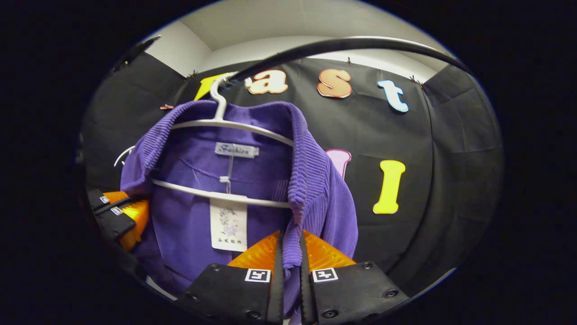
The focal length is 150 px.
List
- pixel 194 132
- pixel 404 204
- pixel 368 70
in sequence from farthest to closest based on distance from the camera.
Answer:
1. pixel 368 70
2. pixel 404 204
3. pixel 194 132

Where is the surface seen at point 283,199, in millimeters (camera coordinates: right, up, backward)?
(-7, -43, -159)

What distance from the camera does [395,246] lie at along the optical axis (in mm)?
509

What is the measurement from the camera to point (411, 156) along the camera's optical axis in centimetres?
55.9

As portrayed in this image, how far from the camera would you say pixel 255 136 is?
0.165m

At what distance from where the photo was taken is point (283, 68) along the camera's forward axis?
0.735m

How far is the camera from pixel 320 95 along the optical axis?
2.200ft

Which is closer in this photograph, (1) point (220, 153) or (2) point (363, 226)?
(1) point (220, 153)

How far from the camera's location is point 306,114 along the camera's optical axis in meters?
0.662

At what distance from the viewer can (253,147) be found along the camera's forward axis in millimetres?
165

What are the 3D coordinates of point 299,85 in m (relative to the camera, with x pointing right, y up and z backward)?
(0.055, 0.516, -0.696)

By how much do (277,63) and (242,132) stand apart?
0.100m

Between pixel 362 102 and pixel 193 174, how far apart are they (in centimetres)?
81.7

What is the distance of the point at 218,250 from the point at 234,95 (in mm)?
880

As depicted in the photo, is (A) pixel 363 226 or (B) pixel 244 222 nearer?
(B) pixel 244 222

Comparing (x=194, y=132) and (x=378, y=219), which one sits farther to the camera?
(x=378, y=219)

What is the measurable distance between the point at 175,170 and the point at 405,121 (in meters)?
0.975

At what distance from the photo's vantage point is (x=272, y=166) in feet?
0.549

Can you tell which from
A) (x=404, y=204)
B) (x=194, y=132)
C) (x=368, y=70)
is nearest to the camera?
(x=194, y=132)

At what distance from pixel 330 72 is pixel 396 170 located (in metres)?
0.747

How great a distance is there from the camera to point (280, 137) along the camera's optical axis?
152 mm

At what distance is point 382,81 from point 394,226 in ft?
3.265

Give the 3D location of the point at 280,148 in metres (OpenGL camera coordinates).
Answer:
(-0.011, 0.024, -0.168)
